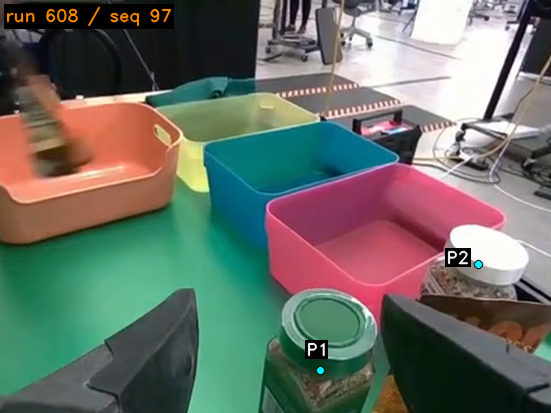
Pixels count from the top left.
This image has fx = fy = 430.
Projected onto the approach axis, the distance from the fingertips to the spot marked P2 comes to five inches.
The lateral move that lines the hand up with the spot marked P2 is five inches to the right.
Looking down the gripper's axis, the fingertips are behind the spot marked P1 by two inches.
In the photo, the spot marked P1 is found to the right of the gripper.
